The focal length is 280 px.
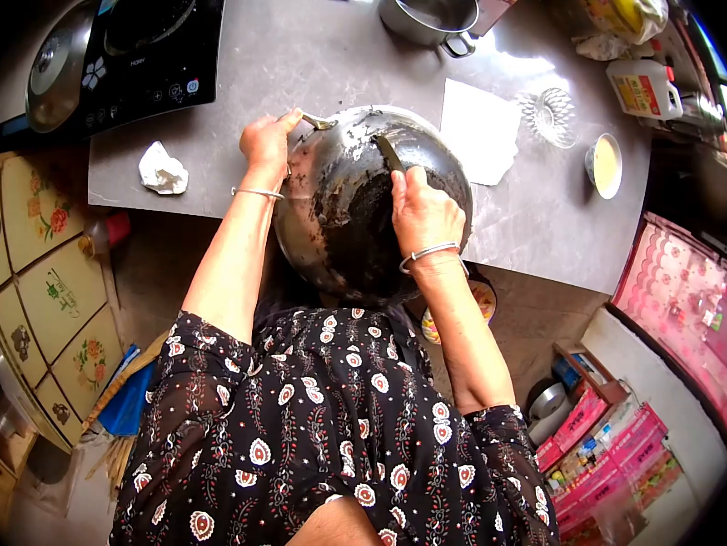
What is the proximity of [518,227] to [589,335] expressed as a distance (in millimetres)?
2453

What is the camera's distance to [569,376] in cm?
183.8

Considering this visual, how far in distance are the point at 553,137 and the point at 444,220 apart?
1.393 ft

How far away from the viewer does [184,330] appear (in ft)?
0.705

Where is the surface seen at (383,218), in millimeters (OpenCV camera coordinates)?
(25, -66, 338)

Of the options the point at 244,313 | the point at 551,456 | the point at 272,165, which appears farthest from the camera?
the point at 551,456

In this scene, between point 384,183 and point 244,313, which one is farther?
point 384,183

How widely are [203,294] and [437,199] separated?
25.1 cm

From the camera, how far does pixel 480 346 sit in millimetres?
281

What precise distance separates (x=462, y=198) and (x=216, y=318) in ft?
1.119

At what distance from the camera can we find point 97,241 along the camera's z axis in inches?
27.70

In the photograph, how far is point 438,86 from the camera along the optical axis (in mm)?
381

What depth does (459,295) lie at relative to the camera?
0.935 ft

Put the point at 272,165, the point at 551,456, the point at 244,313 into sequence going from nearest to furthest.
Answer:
the point at 244,313
the point at 272,165
the point at 551,456

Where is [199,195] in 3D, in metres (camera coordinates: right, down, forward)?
(-0.266, -0.128, 0.389)

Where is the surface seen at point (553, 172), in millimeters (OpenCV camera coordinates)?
(422, -216, 484)

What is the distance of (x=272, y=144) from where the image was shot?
30.5 cm

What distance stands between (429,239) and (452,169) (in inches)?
5.40

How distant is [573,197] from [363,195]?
1.813 ft

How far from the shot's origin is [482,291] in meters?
0.901

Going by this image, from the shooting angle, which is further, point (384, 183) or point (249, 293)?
point (384, 183)

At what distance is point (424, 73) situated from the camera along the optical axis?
368mm
